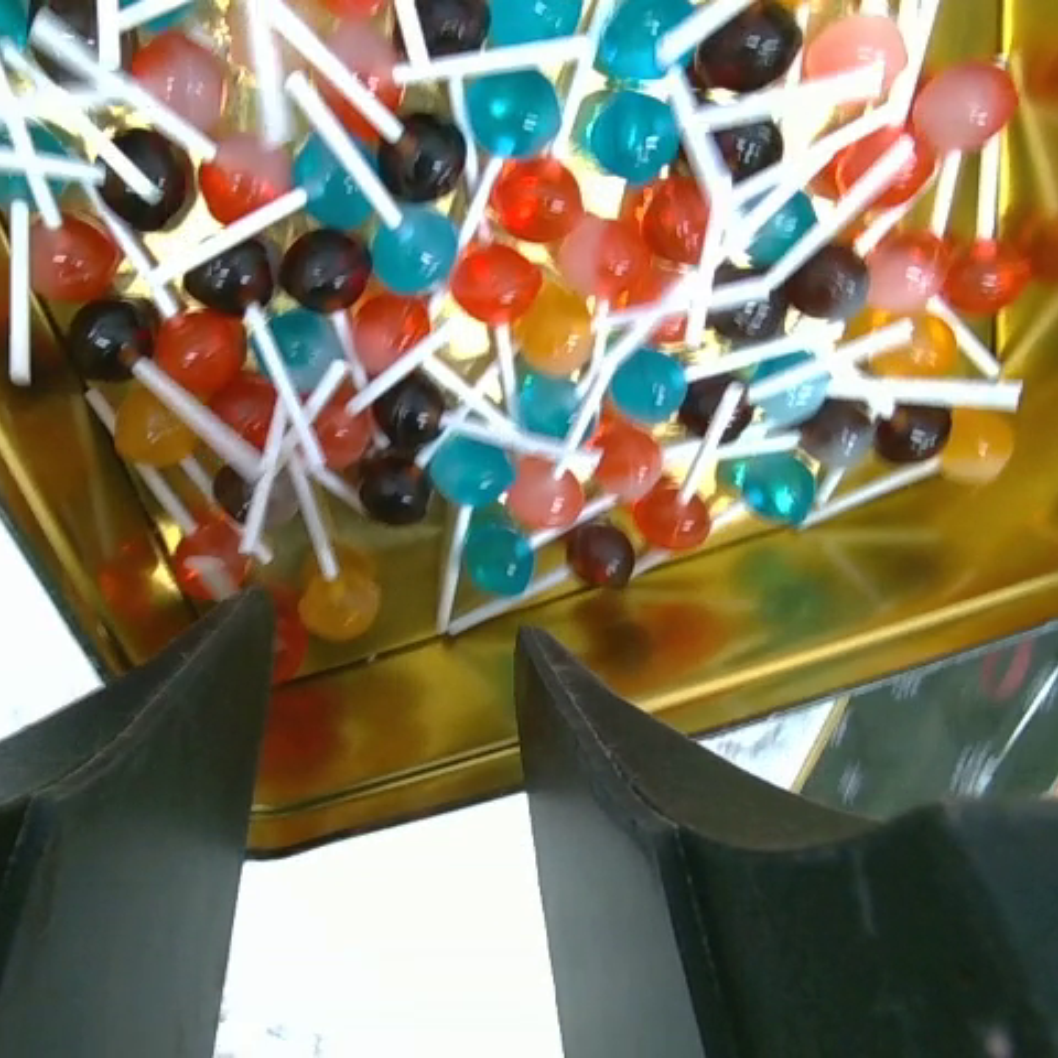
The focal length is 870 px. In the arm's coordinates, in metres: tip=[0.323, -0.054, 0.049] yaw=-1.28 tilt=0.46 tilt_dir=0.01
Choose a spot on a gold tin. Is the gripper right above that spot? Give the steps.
Gold tin: at (763, 655)
Where the gripper would land: (372, 584)
Offset right in the image ≈ 0.071 m
Offset up in the image ≈ -0.008 m
Image right, in the arm's axes = (cos(yaw), sin(yaw)) = (cos(-1.28), sin(-1.28)) = (0.287, -0.958)
Image up, in the arm's axes = (-sin(yaw), cos(yaw)) = (0.958, 0.287)
Move = offset right × image right + offset up × image up = 0.071 × (0.287, -0.958) + (-0.008) × (0.958, 0.287) = (0.013, -0.070) m
Goal = tip + move = (0.323, -0.054) + (0.013, -0.070) = (0.336, -0.124) m
Length of the move = √(0.013² + (-0.070)²) = 0.071 m
Lined up (within 0.02 m)? 0.071 ≥ 0.02, so no
